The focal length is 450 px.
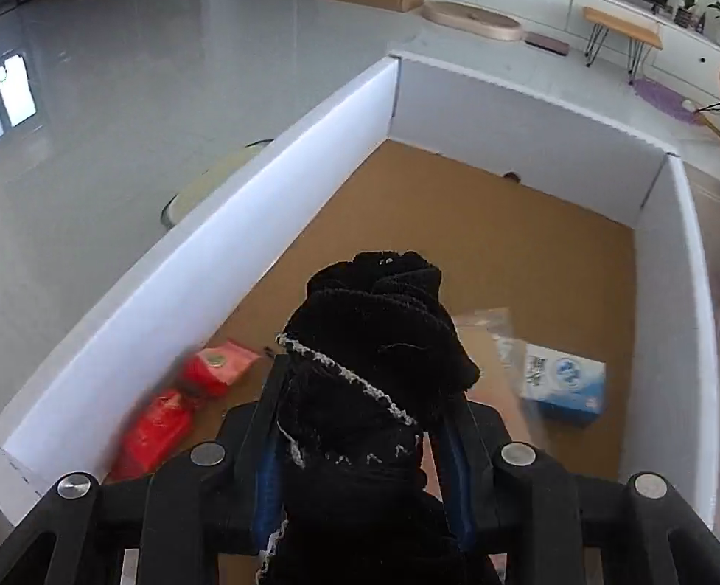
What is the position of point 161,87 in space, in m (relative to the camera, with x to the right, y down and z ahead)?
(-0.877, -0.881, 1.702)

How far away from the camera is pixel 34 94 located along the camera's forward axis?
1.70m

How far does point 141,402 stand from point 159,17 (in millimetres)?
3085

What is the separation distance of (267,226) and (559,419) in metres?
0.24

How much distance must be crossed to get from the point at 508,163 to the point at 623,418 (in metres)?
0.27

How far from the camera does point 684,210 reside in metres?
0.28

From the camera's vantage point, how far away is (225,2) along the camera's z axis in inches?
100.05

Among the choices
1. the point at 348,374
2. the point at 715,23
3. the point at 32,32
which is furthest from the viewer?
the point at 32,32

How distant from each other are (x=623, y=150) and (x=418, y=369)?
0.38 meters

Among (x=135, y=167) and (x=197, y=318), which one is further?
(x=135, y=167)

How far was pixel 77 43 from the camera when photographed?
2.14 m

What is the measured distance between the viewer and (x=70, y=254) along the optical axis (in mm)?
1070

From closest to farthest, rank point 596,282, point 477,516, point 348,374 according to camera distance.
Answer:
1. point 477,516
2. point 348,374
3. point 596,282

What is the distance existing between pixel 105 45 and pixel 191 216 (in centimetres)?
271.1

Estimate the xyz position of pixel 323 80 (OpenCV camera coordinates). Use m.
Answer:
(-0.153, -0.889, 1.763)

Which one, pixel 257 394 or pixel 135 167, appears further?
pixel 135 167

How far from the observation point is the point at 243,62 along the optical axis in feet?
6.17

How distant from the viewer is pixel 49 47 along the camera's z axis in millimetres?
2127

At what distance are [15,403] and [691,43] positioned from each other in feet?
10.21

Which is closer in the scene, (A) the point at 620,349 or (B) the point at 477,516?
(B) the point at 477,516

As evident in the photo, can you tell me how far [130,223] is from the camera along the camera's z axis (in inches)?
46.01

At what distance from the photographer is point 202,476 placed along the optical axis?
0.08 metres

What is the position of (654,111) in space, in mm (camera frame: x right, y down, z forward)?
(1525, -891, 1840)
